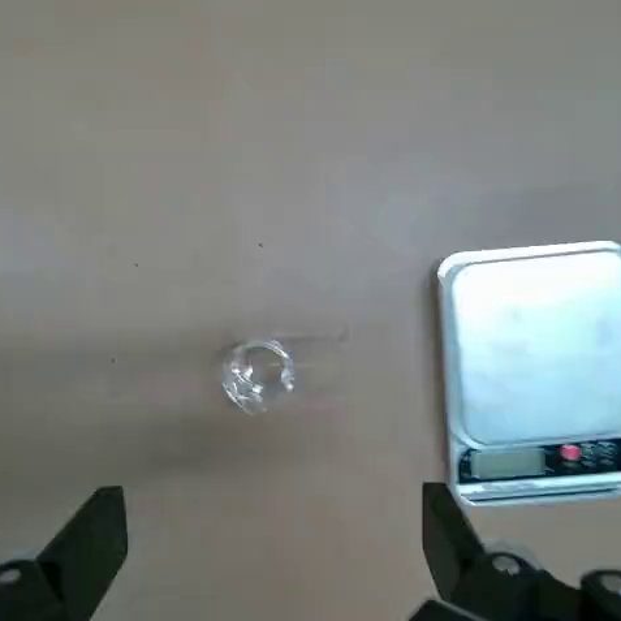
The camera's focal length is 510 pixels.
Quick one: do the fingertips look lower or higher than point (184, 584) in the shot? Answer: Higher
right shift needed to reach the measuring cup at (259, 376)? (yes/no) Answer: No
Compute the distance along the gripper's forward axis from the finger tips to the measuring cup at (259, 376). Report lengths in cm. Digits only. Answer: 25.6
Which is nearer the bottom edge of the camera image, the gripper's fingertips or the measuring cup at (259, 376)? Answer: The gripper's fingertips
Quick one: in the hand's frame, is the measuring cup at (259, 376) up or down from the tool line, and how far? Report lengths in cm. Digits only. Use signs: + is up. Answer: -2.9
